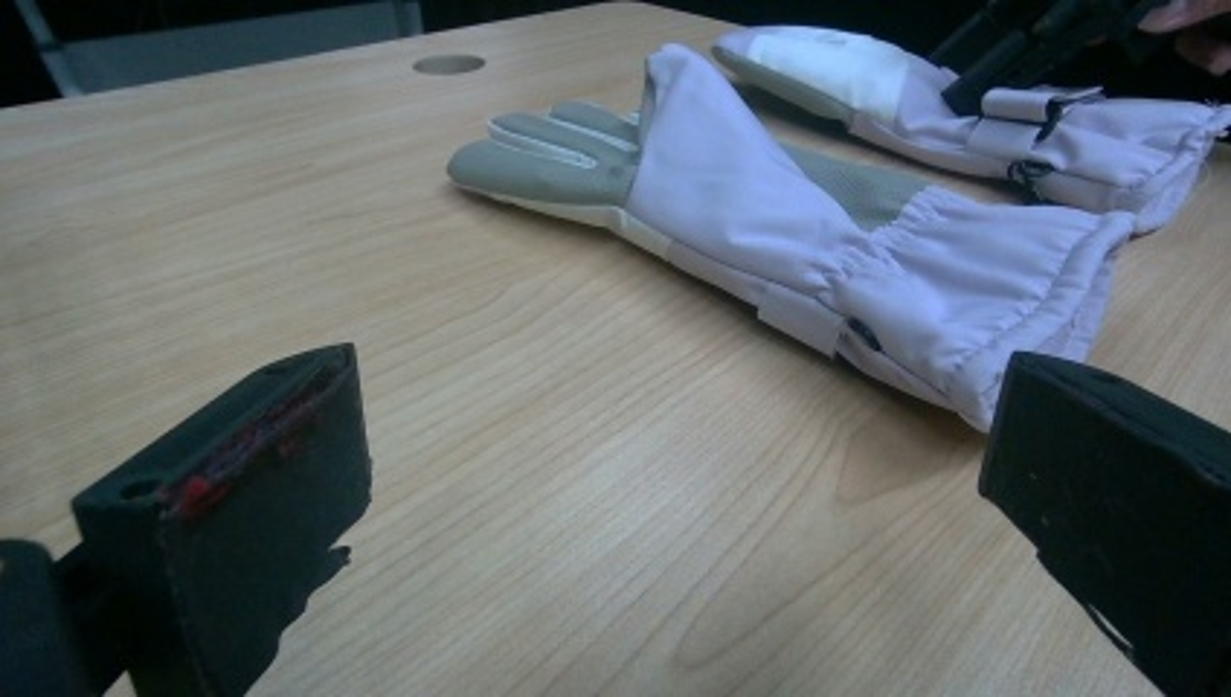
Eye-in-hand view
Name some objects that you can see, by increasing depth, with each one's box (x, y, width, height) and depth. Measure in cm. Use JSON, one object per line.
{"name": "white and gray glove", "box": [447, 46, 685, 384], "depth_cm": 17.6}
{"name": "white and gray glove", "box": [714, 26, 517, 206], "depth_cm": 26.0}

